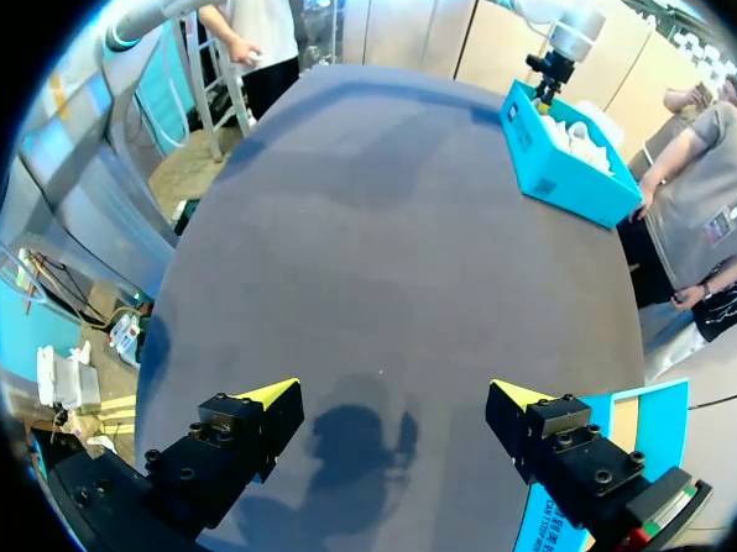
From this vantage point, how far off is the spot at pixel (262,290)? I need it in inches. About 14.1 in.
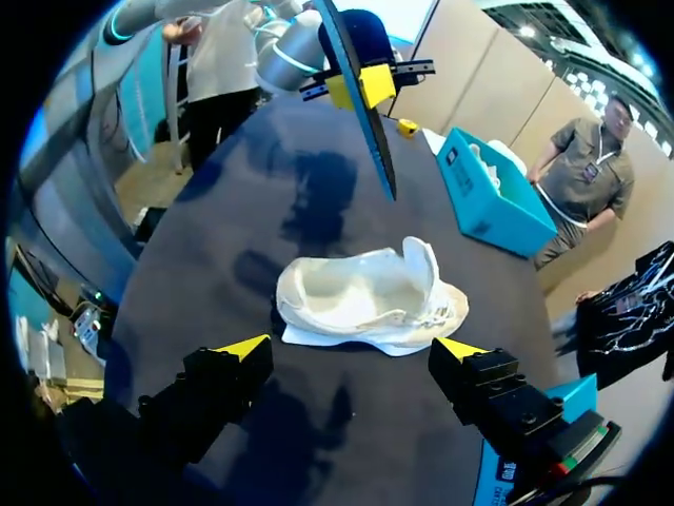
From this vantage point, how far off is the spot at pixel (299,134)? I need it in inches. About 21.6 in.
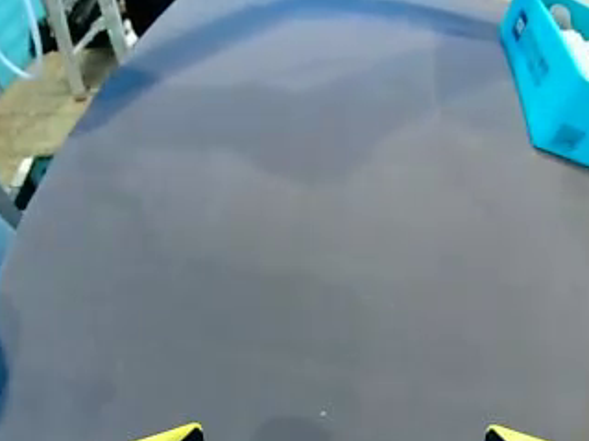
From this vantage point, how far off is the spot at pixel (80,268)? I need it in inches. About 14.6 in.
